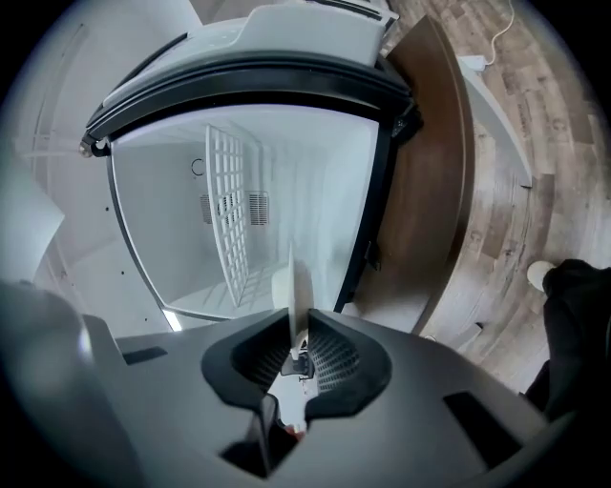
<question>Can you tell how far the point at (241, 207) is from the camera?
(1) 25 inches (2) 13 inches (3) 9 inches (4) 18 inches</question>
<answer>2</answer>
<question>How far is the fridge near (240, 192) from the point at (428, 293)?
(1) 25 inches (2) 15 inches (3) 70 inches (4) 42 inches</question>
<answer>2</answer>
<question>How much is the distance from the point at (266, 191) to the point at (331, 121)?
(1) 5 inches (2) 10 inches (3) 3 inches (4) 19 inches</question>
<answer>2</answer>
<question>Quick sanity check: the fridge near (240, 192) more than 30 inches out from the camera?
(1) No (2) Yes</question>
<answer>1</answer>
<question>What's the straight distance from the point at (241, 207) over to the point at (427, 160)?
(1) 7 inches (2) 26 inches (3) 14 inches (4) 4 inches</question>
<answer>3</answer>
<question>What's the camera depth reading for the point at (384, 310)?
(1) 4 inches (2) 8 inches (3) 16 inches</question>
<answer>2</answer>
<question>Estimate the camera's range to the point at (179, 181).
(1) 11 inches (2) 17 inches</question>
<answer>1</answer>
